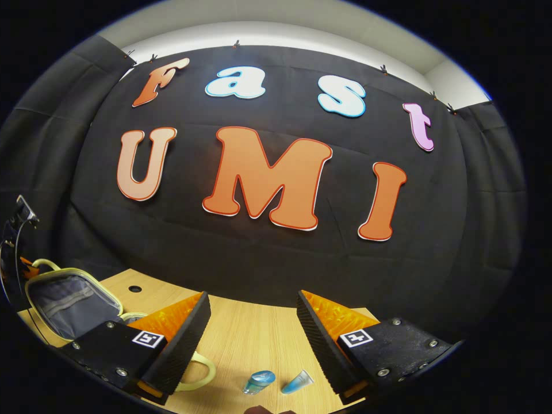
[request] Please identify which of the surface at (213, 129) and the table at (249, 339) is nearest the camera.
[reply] table at (249, 339)
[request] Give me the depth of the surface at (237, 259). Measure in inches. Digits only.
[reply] 22.9
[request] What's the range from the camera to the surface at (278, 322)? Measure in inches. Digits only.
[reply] 21.0
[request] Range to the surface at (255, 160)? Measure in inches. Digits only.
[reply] 21.5
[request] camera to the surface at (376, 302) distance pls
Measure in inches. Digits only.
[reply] 24.4
